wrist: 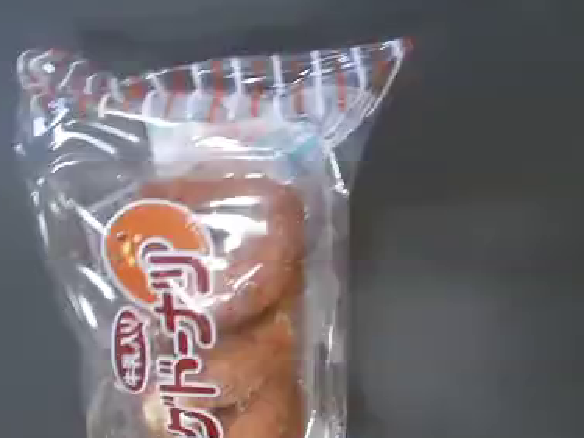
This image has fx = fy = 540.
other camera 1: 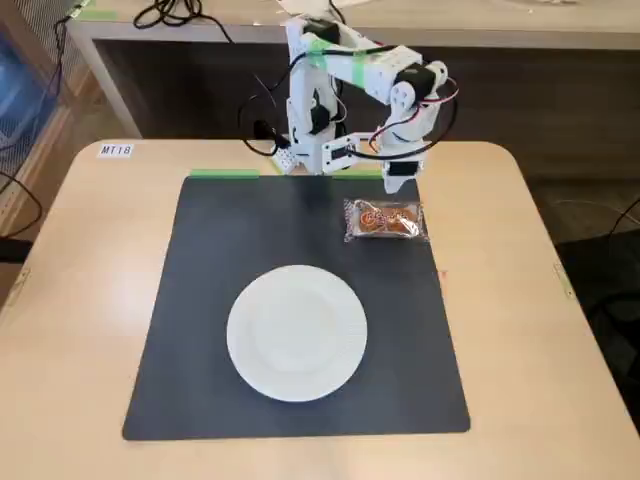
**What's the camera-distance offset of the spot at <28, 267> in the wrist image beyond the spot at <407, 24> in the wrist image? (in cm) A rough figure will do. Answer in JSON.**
{"value_cm": 2}

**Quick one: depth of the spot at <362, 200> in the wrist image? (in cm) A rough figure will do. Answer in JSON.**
{"value_cm": 15}

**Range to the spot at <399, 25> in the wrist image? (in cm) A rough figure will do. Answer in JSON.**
{"value_cm": 14}

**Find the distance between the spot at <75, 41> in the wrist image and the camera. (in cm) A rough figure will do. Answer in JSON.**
{"value_cm": 14}

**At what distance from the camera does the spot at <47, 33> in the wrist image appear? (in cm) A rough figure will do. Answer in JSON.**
{"value_cm": 14}

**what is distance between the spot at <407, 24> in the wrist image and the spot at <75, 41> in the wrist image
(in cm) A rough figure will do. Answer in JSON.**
{"value_cm": 9}

